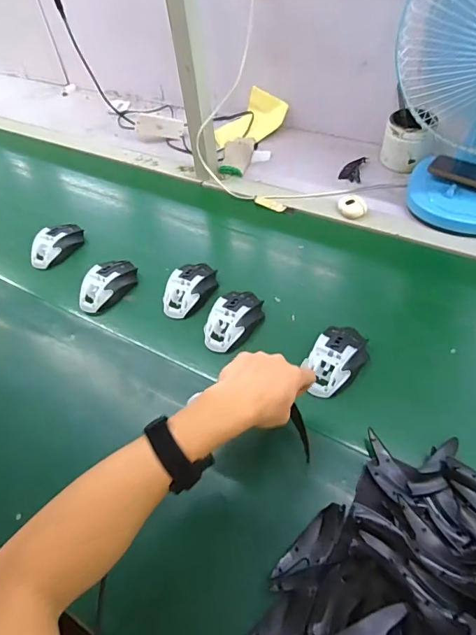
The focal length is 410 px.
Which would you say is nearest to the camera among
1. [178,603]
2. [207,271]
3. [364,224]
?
[178,603]

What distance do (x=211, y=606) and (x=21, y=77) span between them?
1.594 m

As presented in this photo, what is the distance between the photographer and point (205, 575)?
437 mm

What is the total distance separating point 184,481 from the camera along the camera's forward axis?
1.195ft

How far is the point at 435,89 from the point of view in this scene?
0.589 metres

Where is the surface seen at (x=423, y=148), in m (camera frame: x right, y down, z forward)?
(0.361, -0.328, 0.804)

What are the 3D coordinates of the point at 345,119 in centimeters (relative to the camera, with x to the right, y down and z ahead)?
(26.2, -48.2, 100.5)

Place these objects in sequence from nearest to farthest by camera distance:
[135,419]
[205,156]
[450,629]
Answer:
[450,629] → [135,419] → [205,156]

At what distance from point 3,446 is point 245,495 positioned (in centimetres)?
33.0

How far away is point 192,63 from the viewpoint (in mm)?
716

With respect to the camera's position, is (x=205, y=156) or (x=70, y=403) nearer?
(x=70, y=403)

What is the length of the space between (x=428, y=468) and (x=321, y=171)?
0.632 metres

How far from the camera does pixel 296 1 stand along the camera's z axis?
0.851 metres

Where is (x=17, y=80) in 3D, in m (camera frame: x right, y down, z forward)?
(-0.726, -0.778, 1.348)

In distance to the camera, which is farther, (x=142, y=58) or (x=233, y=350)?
(x=142, y=58)

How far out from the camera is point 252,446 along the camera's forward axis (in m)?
0.493

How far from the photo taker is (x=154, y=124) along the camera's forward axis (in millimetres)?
999

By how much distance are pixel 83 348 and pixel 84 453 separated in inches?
6.46

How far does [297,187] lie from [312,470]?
1.904 feet

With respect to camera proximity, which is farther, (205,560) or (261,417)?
(205,560)

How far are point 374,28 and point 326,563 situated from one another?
0.931m

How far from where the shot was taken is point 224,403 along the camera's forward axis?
15.29 inches

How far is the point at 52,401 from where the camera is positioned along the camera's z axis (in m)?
0.580
